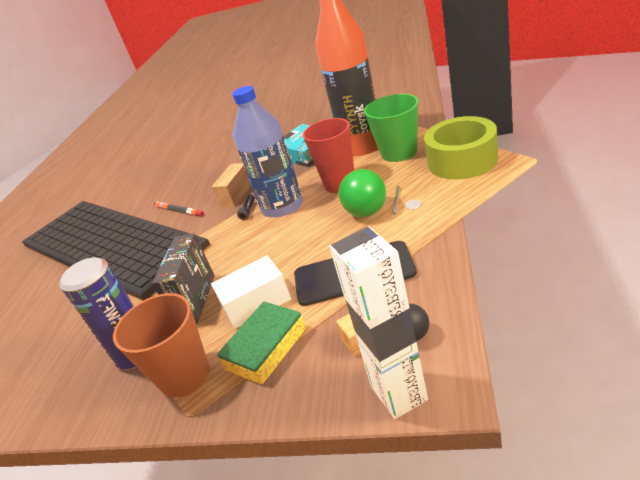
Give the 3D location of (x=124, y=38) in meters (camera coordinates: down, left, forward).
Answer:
(-1.723, 1.672, 4.611)

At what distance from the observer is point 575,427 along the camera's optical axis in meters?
1.387

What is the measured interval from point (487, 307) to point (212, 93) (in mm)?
1100

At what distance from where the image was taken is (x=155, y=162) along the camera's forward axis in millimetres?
1109

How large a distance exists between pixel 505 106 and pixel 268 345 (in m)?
2.320

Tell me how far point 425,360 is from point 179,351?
246mm

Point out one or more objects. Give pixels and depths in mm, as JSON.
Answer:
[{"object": "block", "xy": [231, 185], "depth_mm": 871}, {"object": "can", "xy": [98, 303], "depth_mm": 570}]

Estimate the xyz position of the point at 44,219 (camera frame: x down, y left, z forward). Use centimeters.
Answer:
(-3.9, 52.2, 102.1)

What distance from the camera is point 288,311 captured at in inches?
23.80

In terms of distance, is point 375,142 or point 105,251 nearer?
point 105,251

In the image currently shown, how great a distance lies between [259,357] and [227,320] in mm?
115

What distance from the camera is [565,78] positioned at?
297.0 cm

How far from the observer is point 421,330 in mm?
541

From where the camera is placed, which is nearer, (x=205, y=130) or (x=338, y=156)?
(x=338, y=156)

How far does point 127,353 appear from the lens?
0.526 m

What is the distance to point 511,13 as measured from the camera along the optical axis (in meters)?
3.170

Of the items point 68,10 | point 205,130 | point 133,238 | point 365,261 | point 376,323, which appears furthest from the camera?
point 68,10

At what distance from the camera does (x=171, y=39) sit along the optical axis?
6.531 feet
